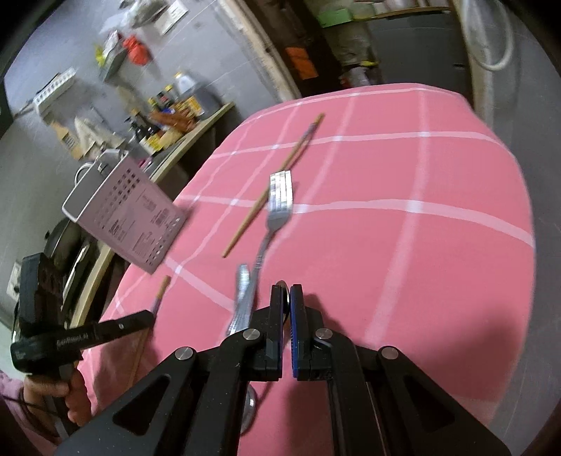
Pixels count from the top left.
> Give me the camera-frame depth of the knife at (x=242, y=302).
About 15.8 cm from the camera.
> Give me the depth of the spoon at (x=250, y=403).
About 10.7 cm from the camera.
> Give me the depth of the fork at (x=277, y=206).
About 21.3 cm from the camera.
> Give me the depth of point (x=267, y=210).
About 22.3 cm from the camera.
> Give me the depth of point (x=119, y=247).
About 22.0 cm from the camera.
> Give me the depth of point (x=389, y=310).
About 10.3 cm from the camera.
